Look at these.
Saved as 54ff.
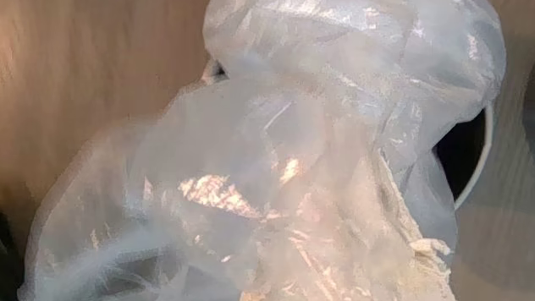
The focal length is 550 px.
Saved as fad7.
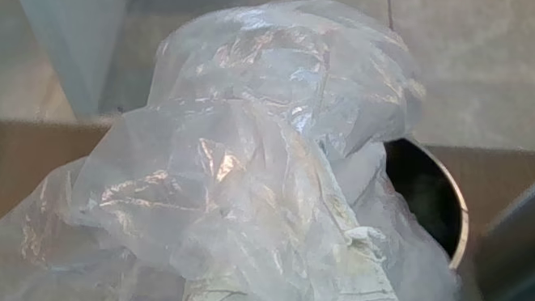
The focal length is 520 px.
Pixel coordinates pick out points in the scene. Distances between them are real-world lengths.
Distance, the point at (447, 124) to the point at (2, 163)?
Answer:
74.6cm
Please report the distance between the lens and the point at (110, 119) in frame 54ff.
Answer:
69.3cm
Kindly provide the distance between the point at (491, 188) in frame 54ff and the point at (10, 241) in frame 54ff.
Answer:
62.1cm
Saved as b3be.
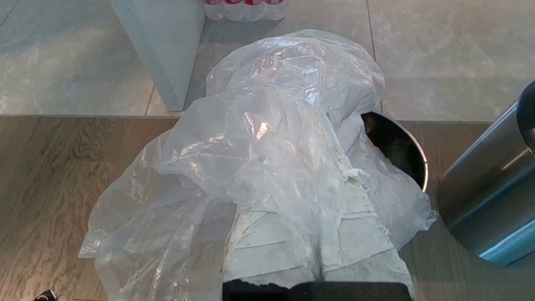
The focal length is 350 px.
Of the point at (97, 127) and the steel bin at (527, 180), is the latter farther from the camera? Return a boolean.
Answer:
False
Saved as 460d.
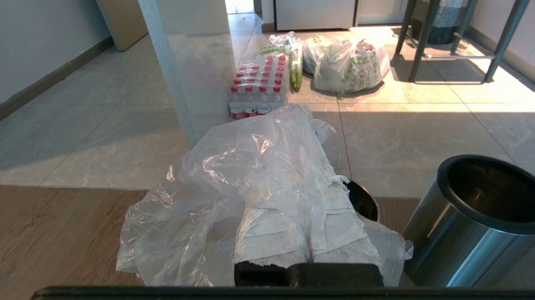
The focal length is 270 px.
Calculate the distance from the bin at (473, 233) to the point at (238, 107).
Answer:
92.8cm
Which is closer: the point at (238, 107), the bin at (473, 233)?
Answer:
The bin at (473, 233)
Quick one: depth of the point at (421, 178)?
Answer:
98.3cm
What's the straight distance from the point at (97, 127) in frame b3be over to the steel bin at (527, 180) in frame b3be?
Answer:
92.5cm
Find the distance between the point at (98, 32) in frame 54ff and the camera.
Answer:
68.2cm
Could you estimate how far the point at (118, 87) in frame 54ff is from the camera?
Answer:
68.8cm
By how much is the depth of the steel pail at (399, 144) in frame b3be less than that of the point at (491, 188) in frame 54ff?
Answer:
15.0cm
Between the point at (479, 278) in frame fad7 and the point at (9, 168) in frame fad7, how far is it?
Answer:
74.1cm
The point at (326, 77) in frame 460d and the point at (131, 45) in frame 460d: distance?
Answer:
175.7cm
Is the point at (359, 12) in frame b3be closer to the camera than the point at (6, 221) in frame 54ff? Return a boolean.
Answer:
False
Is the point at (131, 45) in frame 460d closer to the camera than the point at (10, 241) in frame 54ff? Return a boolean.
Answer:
False
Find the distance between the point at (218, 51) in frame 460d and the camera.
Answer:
104.7cm
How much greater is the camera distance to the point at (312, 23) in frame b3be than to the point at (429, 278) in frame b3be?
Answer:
37.4cm
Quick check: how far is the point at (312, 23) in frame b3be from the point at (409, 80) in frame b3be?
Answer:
34.4cm
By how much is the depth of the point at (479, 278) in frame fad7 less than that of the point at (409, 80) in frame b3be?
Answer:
16.9cm
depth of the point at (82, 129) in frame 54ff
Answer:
69.8cm
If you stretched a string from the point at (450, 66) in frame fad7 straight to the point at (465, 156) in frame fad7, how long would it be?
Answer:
19.6cm
